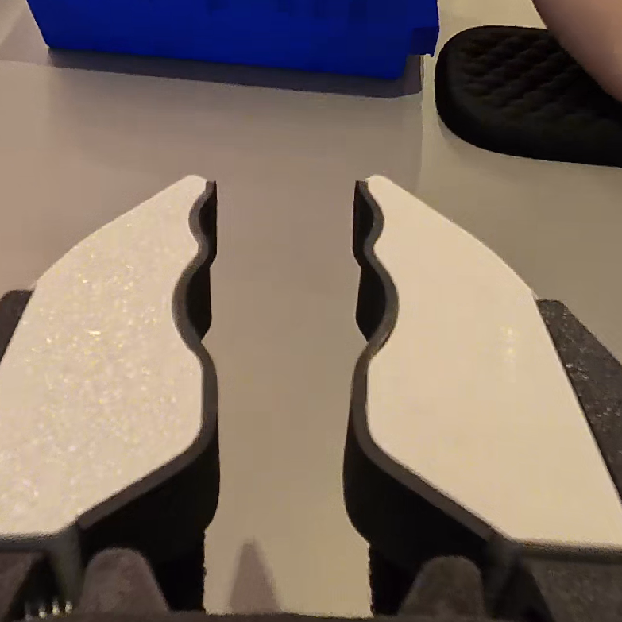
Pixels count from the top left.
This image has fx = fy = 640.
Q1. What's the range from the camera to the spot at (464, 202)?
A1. 39.1 centimetres

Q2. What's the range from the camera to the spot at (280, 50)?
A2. 43.0 centimetres

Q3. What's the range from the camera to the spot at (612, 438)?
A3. 7.7 centimetres

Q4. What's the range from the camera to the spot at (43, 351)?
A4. 8.3 centimetres

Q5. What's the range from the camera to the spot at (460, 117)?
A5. 41.3 centimetres

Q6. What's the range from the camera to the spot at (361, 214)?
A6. 12.0 centimetres

